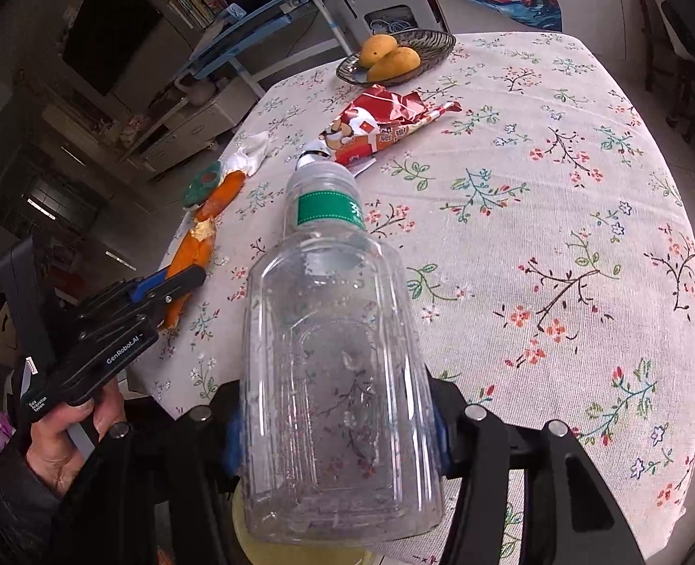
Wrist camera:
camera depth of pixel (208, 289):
24 cm
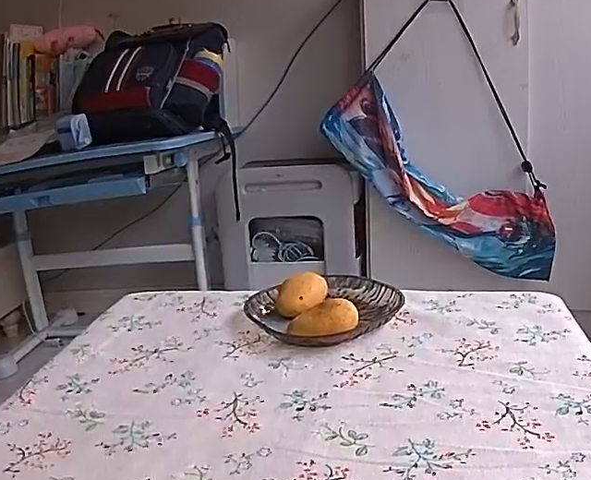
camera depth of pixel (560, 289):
139 cm
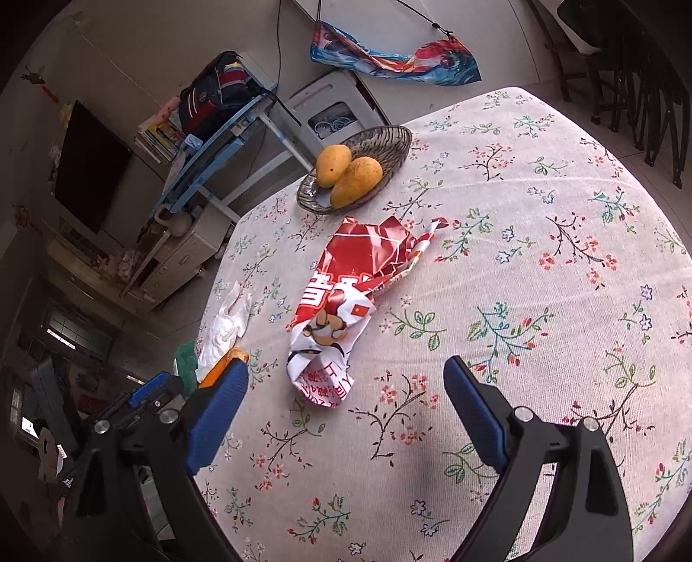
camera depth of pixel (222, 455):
19 cm
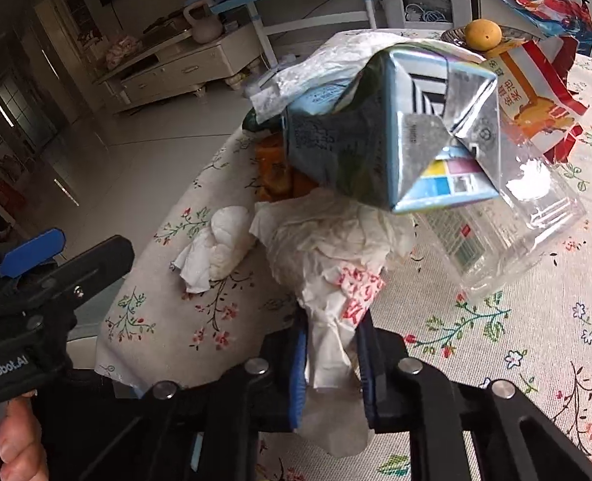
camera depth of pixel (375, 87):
6 cm
